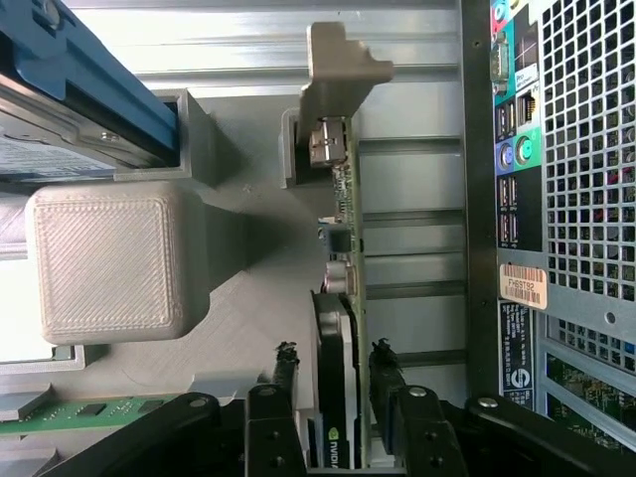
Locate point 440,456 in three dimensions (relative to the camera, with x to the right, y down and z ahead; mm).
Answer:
(24, 42, 76)

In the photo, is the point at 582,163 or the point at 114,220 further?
the point at 582,163

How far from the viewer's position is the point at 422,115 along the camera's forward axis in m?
0.215

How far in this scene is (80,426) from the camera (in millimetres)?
181

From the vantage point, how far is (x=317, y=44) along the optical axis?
3.38 inches

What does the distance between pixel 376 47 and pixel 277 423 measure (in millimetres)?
199

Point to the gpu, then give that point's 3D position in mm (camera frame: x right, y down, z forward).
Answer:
(338, 328), at (7, 30, 136)

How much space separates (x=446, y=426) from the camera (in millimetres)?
86

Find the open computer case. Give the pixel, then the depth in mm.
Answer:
[577, 199], 143 mm

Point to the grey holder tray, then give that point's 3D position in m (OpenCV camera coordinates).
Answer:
[201, 144], at (-0.054, -0.046, 0.183)

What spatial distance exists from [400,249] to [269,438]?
0.153 m

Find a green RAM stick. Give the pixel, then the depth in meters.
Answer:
(88, 412), 0.192 meters

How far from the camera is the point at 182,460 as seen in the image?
91 millimetres

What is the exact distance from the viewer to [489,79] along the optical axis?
0.196 m

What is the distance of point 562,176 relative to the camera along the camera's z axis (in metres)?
0.151

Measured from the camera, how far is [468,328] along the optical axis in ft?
0.684

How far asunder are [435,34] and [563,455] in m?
0.209

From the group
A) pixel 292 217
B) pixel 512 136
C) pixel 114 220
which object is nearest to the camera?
pixel 114 220

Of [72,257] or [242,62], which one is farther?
[242,62]

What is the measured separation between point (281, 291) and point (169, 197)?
0.481ft

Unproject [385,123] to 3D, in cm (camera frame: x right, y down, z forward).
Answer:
(3.7, -6.6, 21.5)
